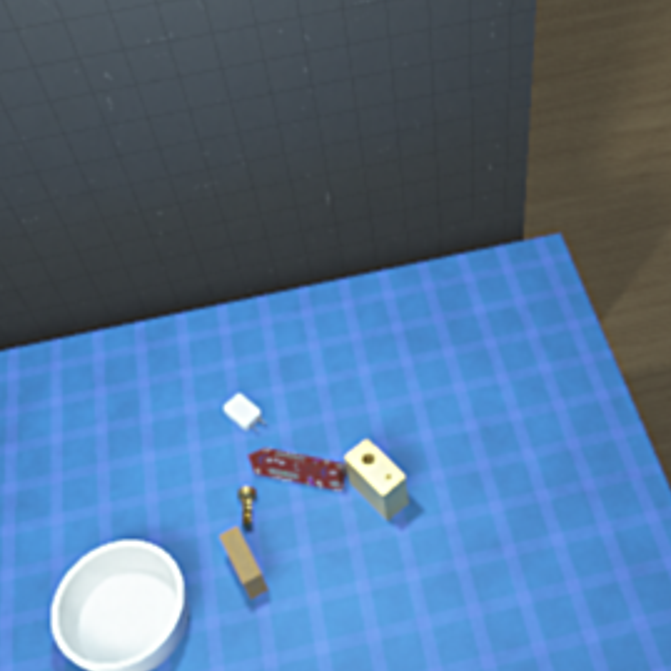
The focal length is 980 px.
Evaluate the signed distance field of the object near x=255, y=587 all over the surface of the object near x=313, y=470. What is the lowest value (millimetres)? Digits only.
84

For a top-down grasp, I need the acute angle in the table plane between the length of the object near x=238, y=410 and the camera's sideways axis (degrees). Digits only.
45

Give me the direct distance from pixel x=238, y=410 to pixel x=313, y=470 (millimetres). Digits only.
141

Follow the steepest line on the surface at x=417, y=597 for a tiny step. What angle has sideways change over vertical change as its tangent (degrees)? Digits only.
90

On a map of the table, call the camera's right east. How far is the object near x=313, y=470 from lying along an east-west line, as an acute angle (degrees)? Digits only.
16

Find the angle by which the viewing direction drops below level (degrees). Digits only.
54

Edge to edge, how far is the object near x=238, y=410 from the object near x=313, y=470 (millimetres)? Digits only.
18

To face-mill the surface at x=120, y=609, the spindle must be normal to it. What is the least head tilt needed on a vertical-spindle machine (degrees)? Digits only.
0

